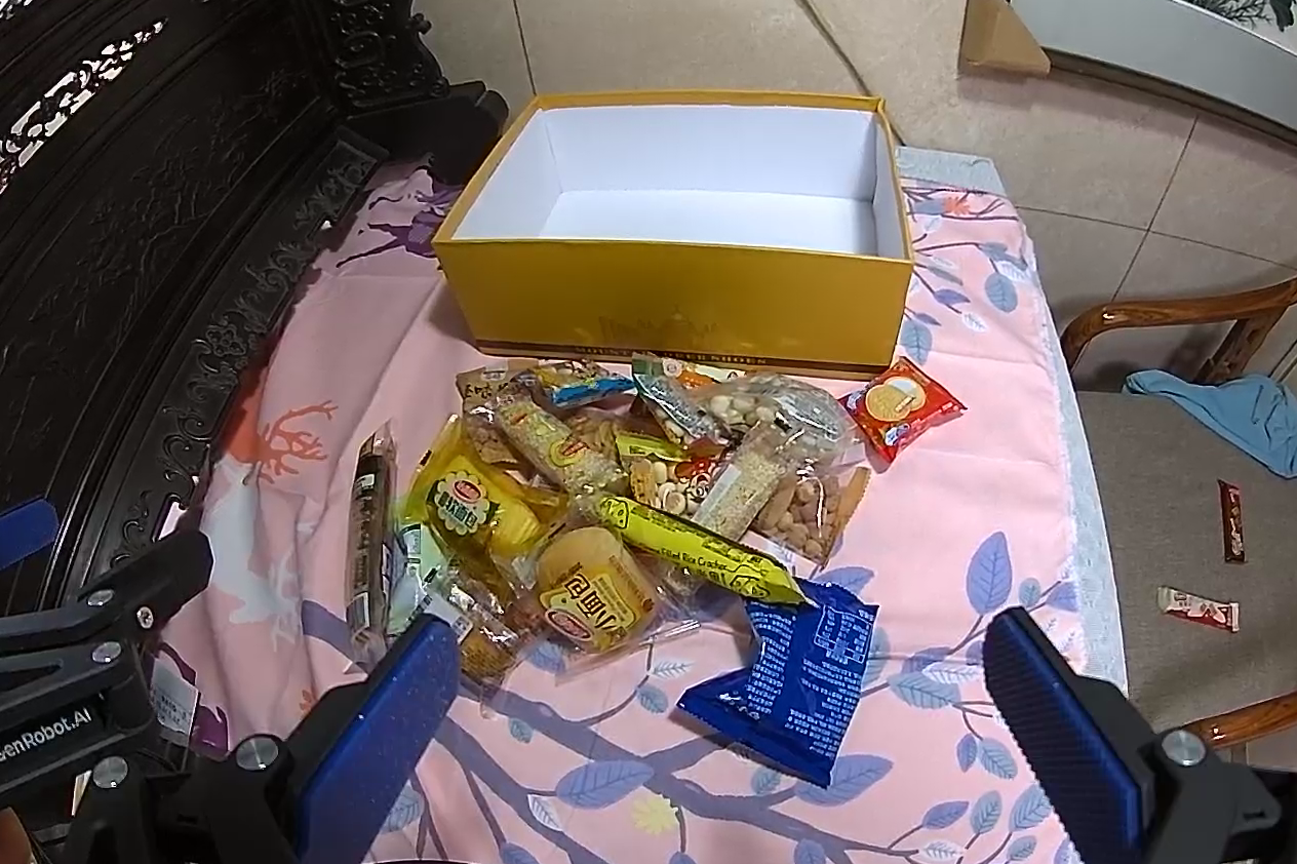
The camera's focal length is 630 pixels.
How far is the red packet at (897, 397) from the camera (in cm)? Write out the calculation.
Actual span ~ 5.1 cm
Edges: (882, 375), (922, 435)
Span in pixels = sqrt((922 - 882)**2 + (435 - 375)**2) = 72 px
Depth = focal length * actual span / span in pixels = 630 * 5.1 / 72 = 44.6 cm
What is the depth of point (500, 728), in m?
0.330
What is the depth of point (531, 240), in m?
0.379
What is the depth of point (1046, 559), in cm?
37.5
